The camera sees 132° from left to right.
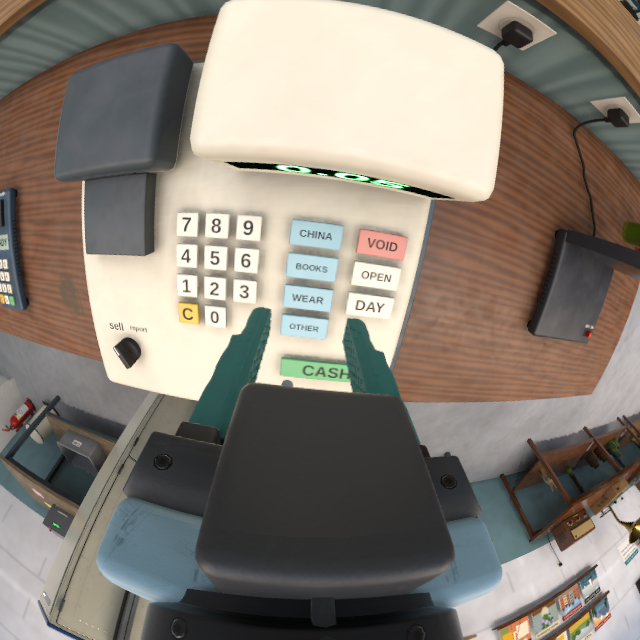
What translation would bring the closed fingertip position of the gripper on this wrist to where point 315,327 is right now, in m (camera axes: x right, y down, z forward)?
(0.003, 0.004, 0.101)

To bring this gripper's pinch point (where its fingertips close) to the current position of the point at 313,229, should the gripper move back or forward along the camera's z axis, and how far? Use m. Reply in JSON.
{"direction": "forward", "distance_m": 0.062}

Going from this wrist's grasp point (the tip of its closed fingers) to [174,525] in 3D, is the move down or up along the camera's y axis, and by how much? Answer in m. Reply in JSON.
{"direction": "down", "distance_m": 0.035}

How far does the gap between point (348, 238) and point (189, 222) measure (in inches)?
5.78

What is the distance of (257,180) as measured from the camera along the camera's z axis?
0.218 m

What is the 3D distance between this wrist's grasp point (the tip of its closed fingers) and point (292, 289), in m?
0.092

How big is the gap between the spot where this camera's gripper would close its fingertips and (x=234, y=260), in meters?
0.116

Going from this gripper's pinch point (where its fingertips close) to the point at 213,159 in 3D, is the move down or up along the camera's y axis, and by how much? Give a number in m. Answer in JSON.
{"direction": "up", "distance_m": 0.097}

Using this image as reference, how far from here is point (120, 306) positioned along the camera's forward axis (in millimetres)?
262

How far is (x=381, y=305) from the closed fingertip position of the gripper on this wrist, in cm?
11.6

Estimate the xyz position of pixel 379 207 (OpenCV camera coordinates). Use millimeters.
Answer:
(53, -101, 231)

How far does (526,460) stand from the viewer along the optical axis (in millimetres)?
2212

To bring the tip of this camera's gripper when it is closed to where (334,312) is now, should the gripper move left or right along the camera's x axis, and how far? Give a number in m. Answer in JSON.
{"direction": "right", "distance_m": 0.022}

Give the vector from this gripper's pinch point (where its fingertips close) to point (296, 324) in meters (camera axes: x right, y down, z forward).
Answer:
(-0.015, 0.001, 0.099)

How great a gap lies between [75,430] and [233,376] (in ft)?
8.392

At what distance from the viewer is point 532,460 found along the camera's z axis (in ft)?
7.339

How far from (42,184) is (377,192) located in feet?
2.064

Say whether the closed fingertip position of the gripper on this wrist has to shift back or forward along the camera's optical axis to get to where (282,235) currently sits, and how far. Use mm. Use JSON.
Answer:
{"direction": "forward", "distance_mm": 71}

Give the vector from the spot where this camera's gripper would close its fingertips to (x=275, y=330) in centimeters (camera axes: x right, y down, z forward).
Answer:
(-3.8, 0.7, 11.0)

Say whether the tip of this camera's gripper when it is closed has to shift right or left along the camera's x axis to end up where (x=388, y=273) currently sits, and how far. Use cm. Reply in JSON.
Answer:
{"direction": "right", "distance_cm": 7.1}
